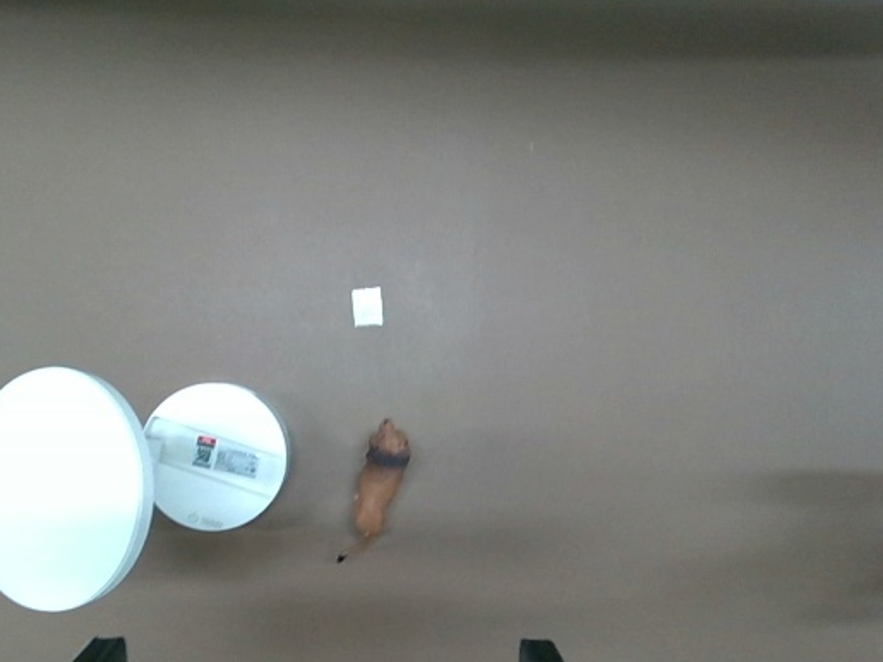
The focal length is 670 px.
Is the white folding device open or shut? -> Open
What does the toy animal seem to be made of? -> It seems to be made of plastic.
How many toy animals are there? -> There is one toy animal.
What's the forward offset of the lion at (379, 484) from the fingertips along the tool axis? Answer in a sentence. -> It's 34.3 cm.
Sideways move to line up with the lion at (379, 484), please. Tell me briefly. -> Probably 1.9 cm right.
